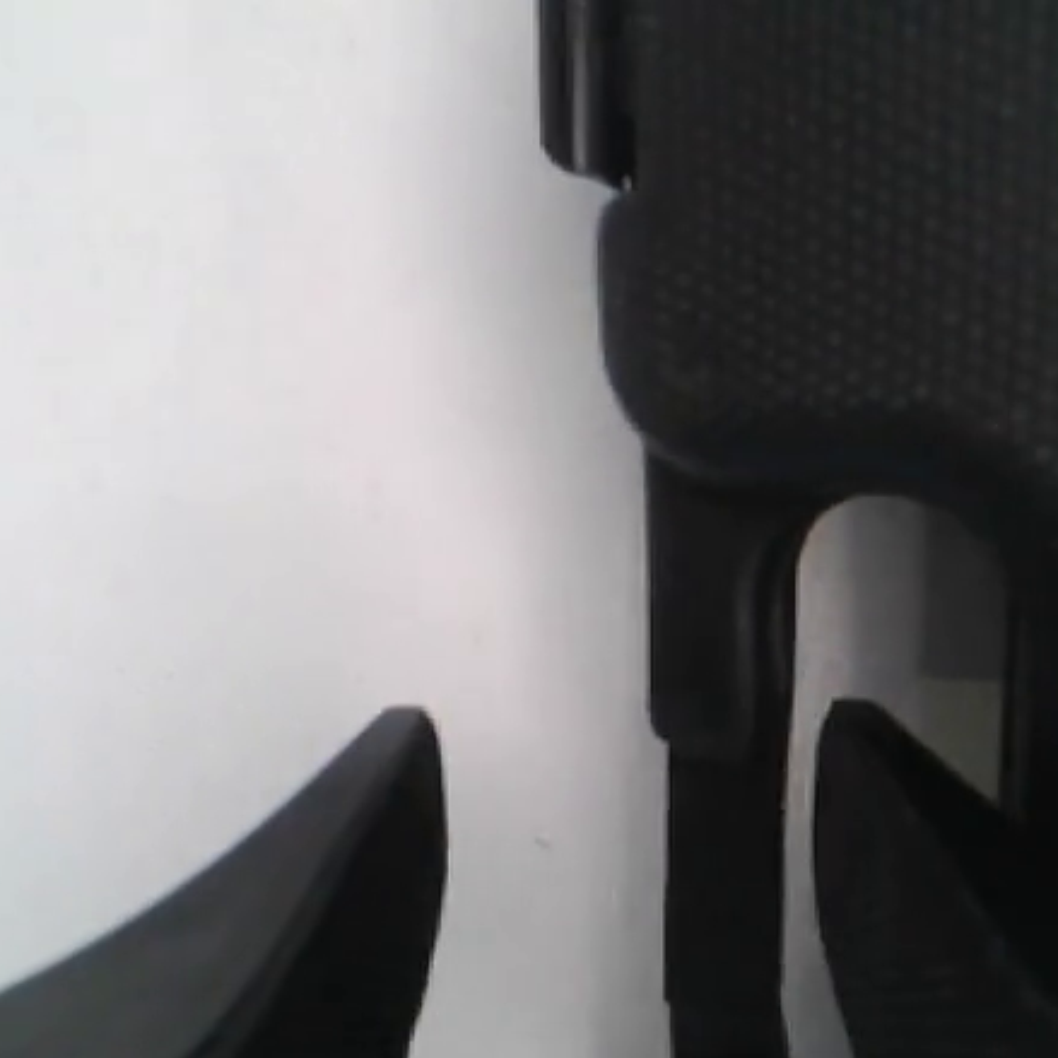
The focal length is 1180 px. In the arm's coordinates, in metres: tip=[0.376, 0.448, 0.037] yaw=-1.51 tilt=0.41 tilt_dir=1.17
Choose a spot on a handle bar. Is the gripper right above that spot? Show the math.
Handle bar: at (719, 651)
Spot straight below the gripper: (735, 725)
Error right in the image ≈ 0.009 m
Error up in the image ≈ 0.022 m
Image right, in the arm's axes = (cos(yaw), sin(yaw)) = (cos(-1.51), sin(-1.51)) = (0.061, -0.998)
Image up, in the arm's axes = (-sin(yaw), cos(yaw)) = (0.998, 0.061)
Move = error right * image right + error up * image up = 0.009 * (0.061, -0.998) + 0.022 * (0.998, 0.061) = (0.023, -0.008) m
New position = tip + move = (0.376, 0.448) + (0.023, -0.008) = (0.399, 0.440) m
Distance to move = sqrt(0.023^2 + (-0.008)^2) = 0.024 m
Lined up (within 0.02 m)? 0.024 >= 0.02, so no
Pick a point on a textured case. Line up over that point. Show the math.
Textured case: at (996, 244)
Spot straight below the gripper: (735, 725)
Error right in the image ≈ 0.032 m
Error up in the image ≈ 0.059 m
Image right, in the arm's axes = (cos(yaw), sin(yaw)) = (cos(-1.51), sin(-1.51)) = (0.061, -0.998)
Image up, in the arm's axes = (-sin(yaw), cos(yaw)) = (0.998, 0.061)
Move = error right * image right + error up * image up = 0.032 * (0.061, -0.998) + 0.059 * (0.998, 0.061) = (0.061, -0.028) m
New position = tip + move = (0.376, 0.448) + (0.061, -0.028) = (0.437, 0.420) m
Distance to move = sqrt(0.061^2 + (-0.028)^2) = 0.067 m
Lined up before the move (within 0.02 m)? 0.067 >= 0.02, so no
